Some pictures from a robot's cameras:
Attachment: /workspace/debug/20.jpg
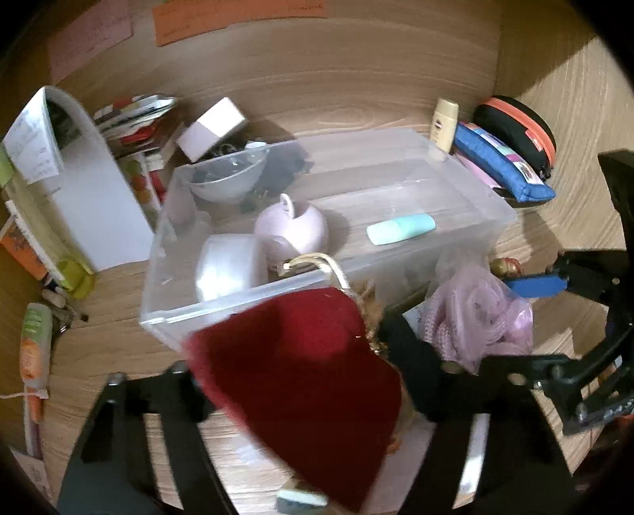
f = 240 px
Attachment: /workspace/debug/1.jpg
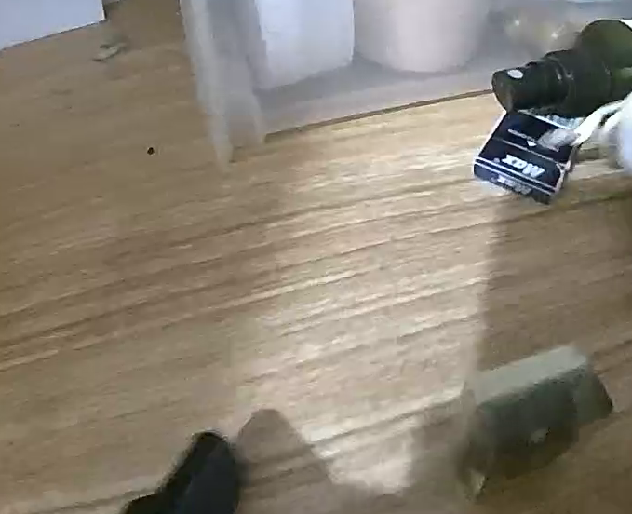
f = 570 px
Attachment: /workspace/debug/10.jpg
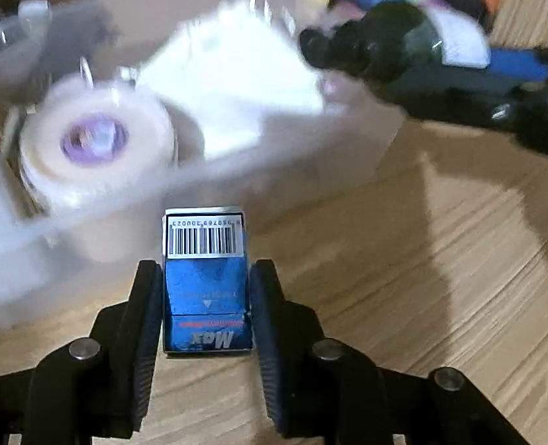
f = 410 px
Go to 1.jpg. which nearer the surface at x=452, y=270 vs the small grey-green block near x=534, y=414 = small grey-green block near x=534, y=414
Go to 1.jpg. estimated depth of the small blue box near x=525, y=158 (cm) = 17
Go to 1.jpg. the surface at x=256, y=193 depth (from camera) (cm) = 17
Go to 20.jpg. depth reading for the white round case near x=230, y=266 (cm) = 13
